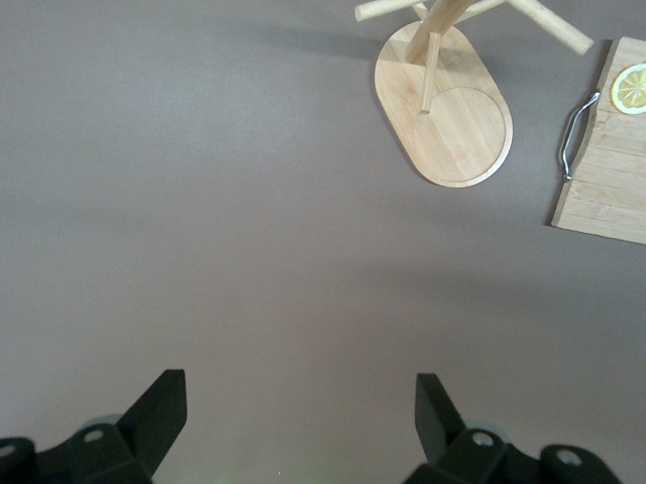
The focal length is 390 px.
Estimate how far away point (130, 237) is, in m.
0.571
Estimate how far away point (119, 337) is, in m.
0.610
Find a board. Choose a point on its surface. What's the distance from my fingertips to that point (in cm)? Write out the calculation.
Where the fingertips would meet: pixel (301, 394), depth ≈ 16.4 cm
Board: pixel (458, 143), depth ≈ 51.6 cm
Forward = object depth - fingertip depth = 51.6 - 16.4 = 35.2 cm
Right of the fingertips ≈ 18.6 cm
Down from the fingertips ≈ -19.8 cm
Distance = √(forward² + right² + down²) = √(35.2² + 18.6² + (-19.8)²) = 44.5 cm
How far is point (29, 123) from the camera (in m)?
0.537
